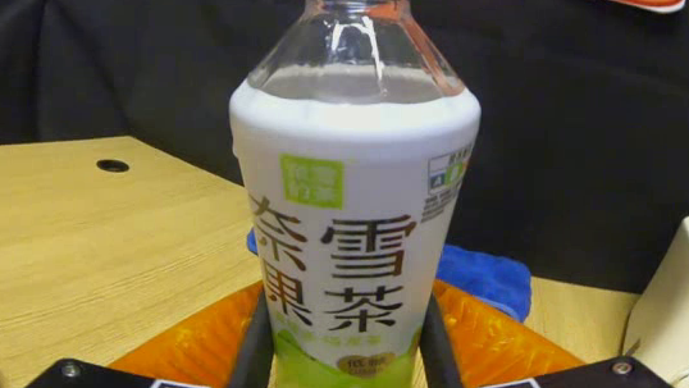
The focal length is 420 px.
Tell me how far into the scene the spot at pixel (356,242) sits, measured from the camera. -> 3.5 in
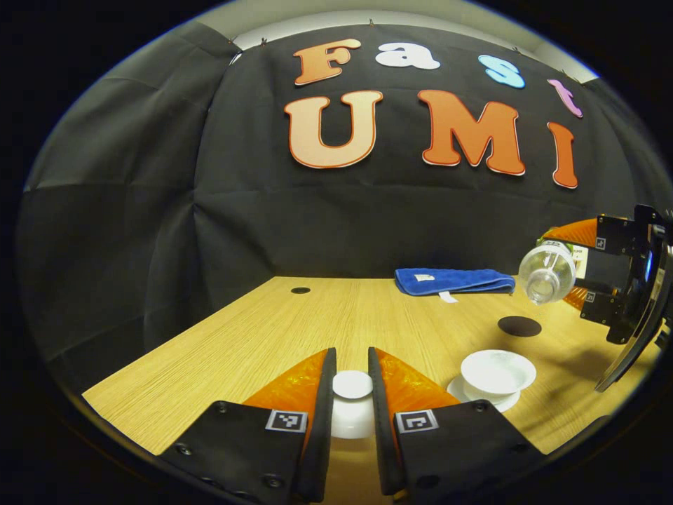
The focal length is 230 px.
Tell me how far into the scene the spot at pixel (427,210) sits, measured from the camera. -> 24.8 in
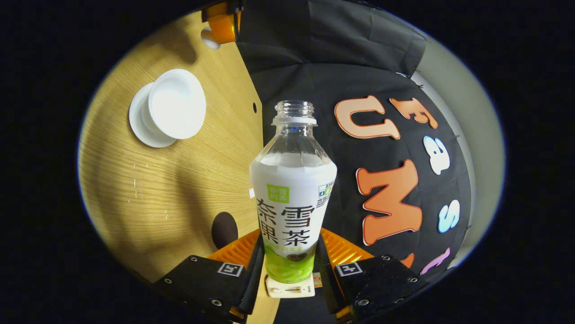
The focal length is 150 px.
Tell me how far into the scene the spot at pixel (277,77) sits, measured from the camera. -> 27.3 in
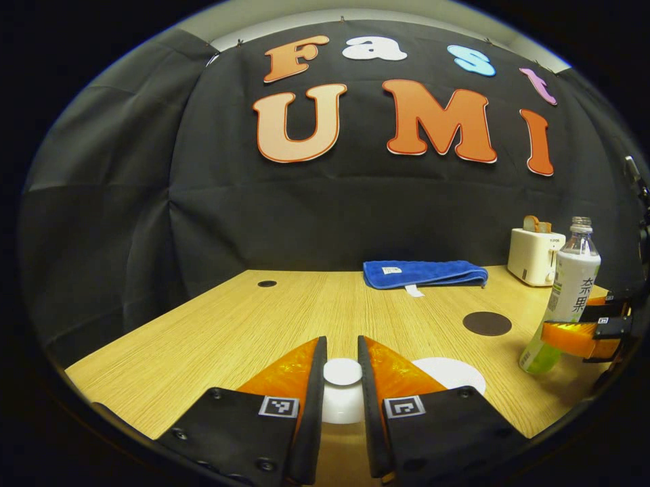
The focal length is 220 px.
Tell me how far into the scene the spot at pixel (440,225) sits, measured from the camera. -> 23.2 in
